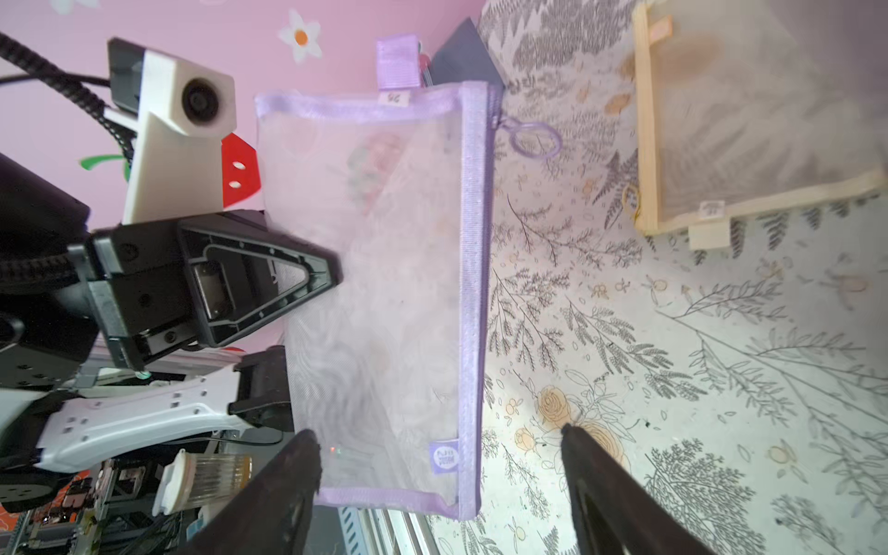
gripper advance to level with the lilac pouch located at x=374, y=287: 62 mm.
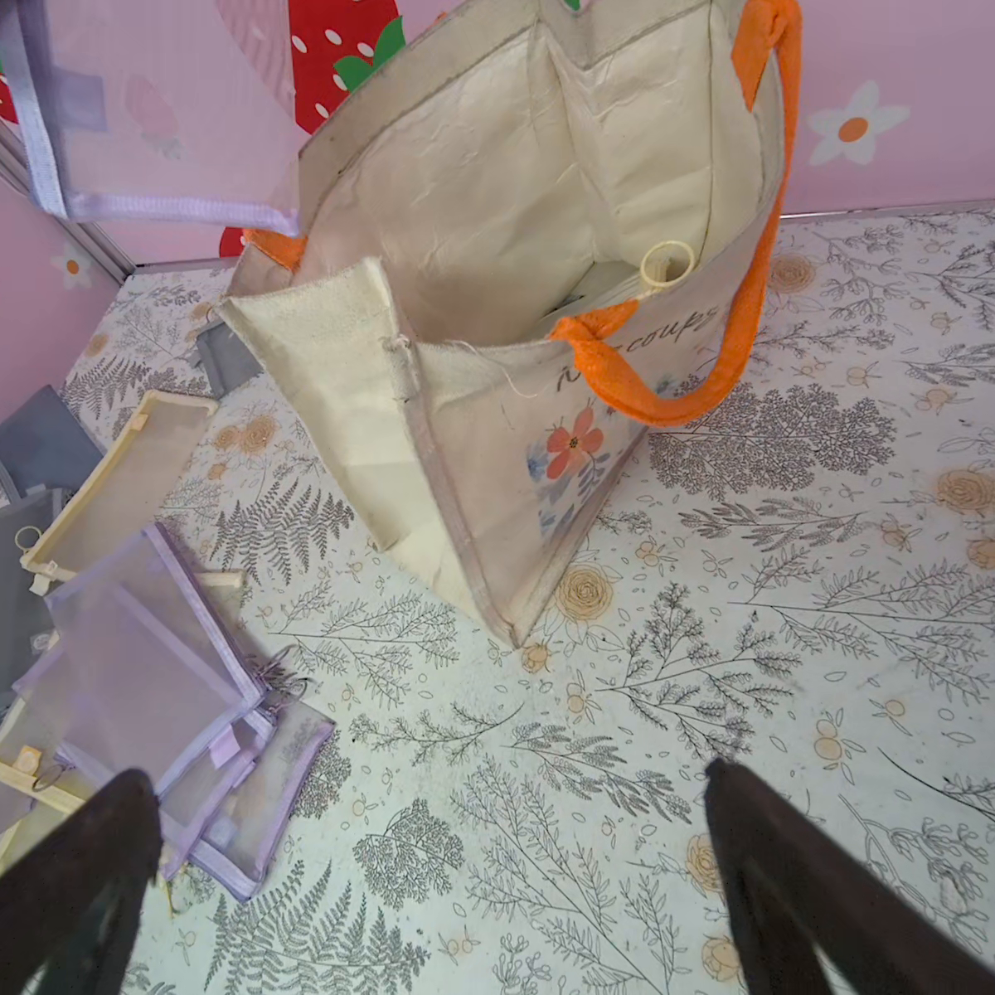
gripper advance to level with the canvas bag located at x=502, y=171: 408 mm.
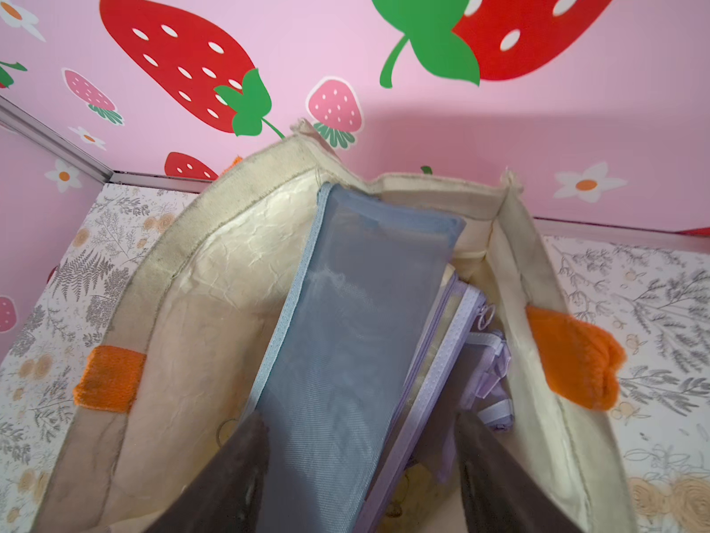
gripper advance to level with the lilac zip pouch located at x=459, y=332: 120 mm.
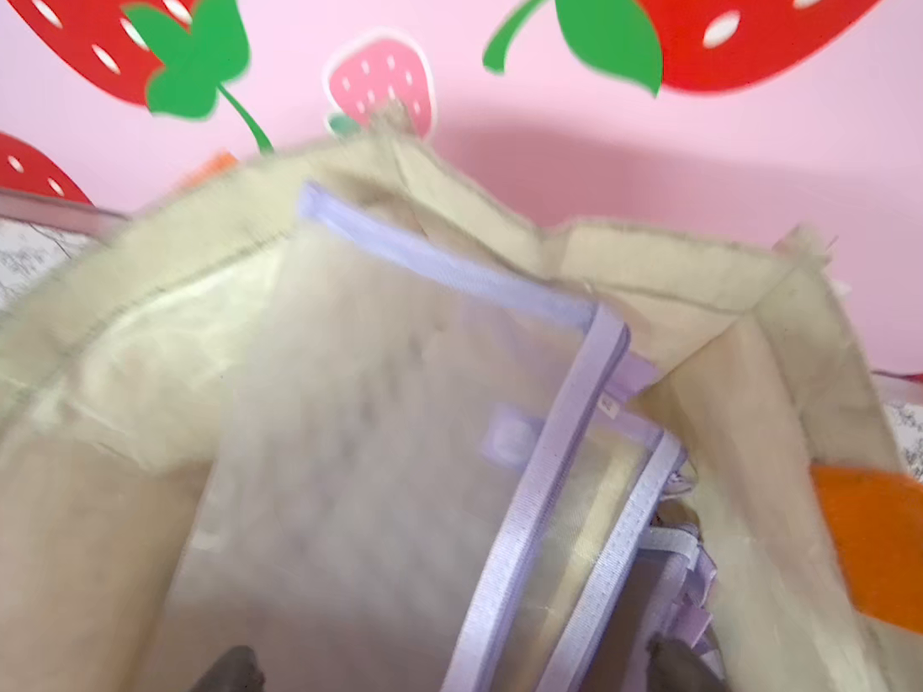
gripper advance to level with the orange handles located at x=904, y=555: 45 mm.
